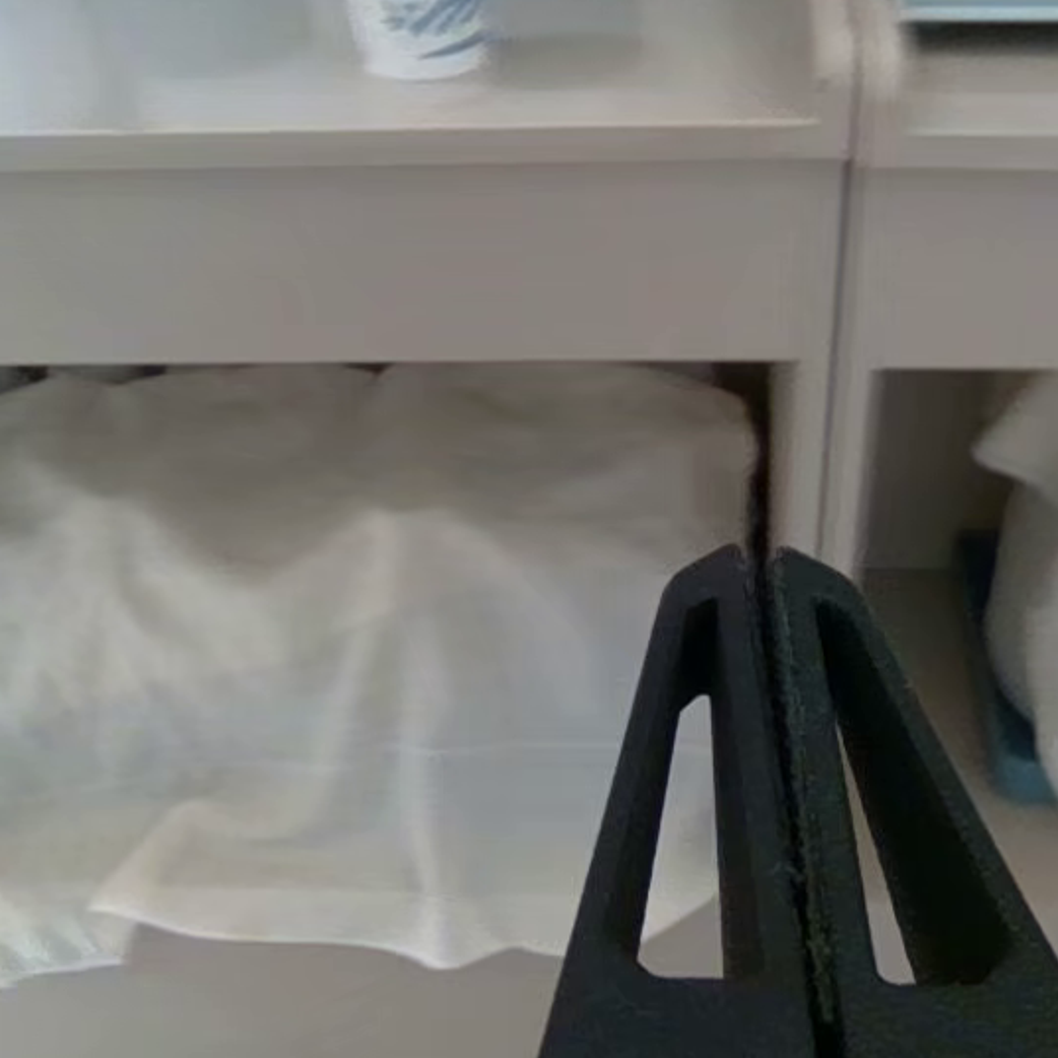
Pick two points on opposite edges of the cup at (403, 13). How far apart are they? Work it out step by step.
True span ≈ 5.3 cm
Opposite edges: (349, 13), (481, 13)
Apparent span = 481 − 349 = 132 px
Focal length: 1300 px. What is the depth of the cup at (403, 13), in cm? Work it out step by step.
Distance from the camera = focal length × true span / apparent span = 1300 × 5.3 / 132 = 52.2 cm
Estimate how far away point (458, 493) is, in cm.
78.2
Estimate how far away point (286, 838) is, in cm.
83.2
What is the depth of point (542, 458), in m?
0.817
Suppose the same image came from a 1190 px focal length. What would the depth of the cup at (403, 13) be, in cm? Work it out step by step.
Distance from the camera = focal length × true span / apparent span = 1190 × 5.3 / 132 = 47.8 cm
